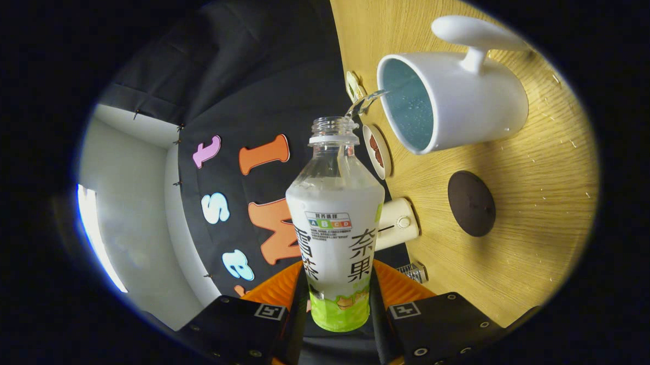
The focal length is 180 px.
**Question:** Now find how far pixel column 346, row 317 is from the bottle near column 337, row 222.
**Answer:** 10.3 cm.

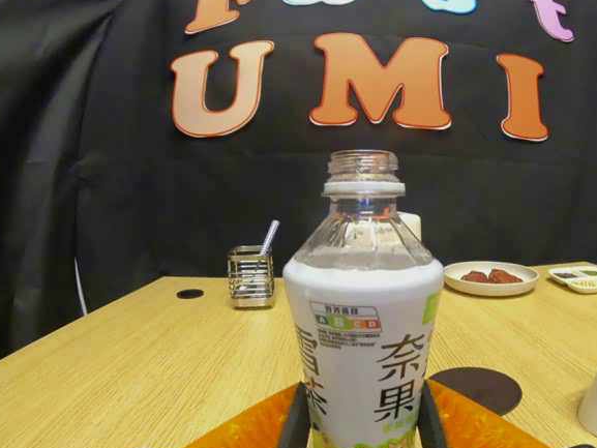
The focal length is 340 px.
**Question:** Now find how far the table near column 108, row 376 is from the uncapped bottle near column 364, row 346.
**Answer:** 31.2 cm.

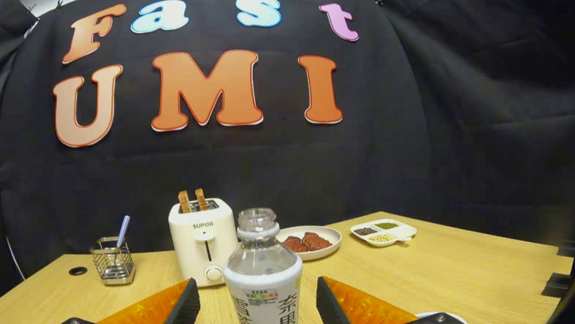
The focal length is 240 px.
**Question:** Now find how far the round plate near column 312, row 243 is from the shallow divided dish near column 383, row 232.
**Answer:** 18.3 cm.

